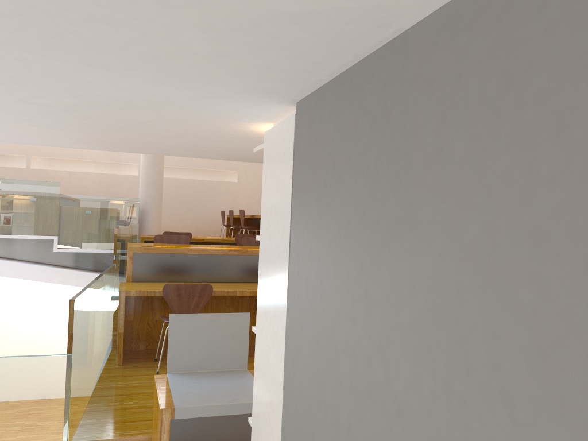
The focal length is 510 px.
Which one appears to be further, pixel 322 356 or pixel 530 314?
pixel 322 356

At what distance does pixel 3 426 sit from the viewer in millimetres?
2480

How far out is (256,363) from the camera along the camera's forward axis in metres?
1.76

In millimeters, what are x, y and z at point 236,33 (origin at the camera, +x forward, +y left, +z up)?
(930, 104, 341)

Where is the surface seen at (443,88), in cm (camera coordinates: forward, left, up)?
(76, -22, 20)

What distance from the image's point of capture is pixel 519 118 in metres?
0.61

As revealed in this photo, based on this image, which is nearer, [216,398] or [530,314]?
[530,314]

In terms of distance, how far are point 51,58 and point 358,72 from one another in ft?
2.22

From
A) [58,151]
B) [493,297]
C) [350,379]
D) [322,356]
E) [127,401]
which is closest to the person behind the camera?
[493,297]

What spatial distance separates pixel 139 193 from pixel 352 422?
8.98 m

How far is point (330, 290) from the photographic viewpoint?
1.15 meters

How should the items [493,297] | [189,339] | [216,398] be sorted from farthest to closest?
[189,339]
[216,398]
[493,297]

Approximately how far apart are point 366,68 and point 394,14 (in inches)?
8.1

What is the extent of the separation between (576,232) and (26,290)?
38.4ft

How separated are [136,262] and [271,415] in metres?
3.34

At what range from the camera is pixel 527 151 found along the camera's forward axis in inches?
23.5

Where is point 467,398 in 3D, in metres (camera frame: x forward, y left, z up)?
(0.68, -0.23, -0.24)

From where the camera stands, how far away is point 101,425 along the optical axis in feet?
9.55

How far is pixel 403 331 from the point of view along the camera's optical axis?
84 centimetres

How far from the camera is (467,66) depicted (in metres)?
0.71

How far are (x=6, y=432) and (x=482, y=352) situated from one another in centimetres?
261

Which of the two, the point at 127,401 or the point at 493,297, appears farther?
the point at 127,401

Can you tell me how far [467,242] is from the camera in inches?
27.4
